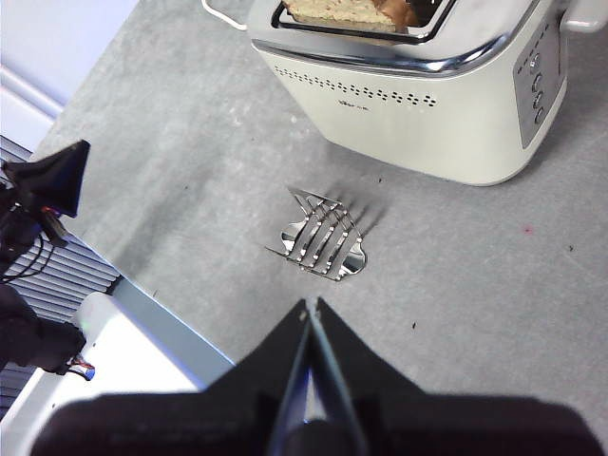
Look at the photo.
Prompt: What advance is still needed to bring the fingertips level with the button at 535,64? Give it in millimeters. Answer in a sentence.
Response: The along-axis distance from the fingertips to the button at 535,64 works out to 225 millimeters.

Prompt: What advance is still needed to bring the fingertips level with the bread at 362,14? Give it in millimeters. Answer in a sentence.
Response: The along-axis distance from the fingertips to the bread at 362,14 works out to 248 millimeters.

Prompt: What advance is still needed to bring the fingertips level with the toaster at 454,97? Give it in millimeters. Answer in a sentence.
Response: The along-axis distance from the fingertips to the toaster at 454,97 works out to 210 millimeters.

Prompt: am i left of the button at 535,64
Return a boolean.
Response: true

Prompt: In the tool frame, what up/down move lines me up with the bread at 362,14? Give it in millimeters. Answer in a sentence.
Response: The TCP, moving up or down in the gripper's frame to center on the bread at 362,14, needs to go 103 millimeters up.

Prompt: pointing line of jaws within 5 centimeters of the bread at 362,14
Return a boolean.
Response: false

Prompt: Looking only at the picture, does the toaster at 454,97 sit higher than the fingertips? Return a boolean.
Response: True.

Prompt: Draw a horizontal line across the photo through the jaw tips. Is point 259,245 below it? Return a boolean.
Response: False.

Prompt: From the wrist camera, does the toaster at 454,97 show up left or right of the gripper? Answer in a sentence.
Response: To bring the tool in line with the toaster at 454,97, nudge it right.

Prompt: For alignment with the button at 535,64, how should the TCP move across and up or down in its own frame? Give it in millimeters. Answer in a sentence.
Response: The alignment correction needed for the button at 535,64 in the tool frame is 160 millimeters to the right and 69 millimeters up.

